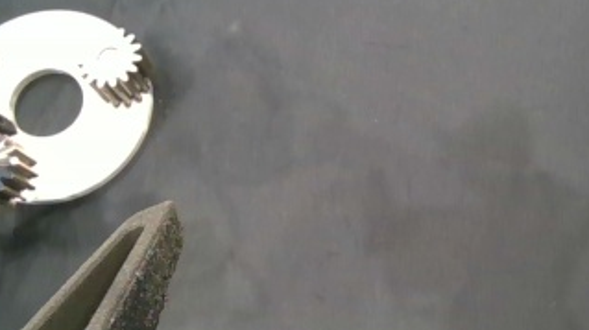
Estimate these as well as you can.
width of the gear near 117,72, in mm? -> 39 mm.
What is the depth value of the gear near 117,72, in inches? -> 15.4 in.
